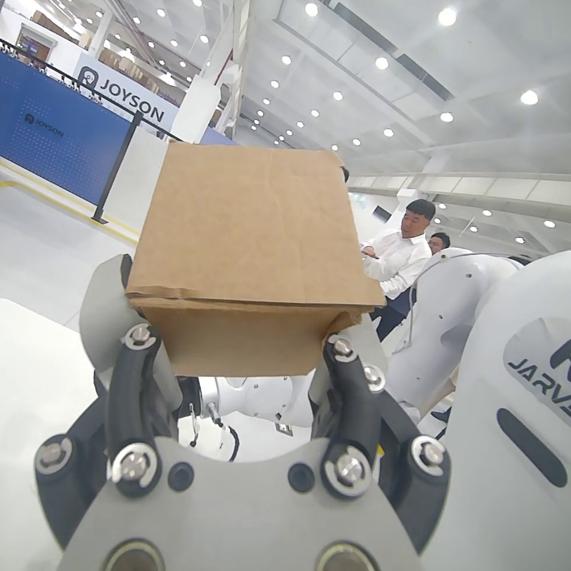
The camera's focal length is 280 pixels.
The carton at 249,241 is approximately 0.076 m in width.
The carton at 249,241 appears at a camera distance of 0.098 m.
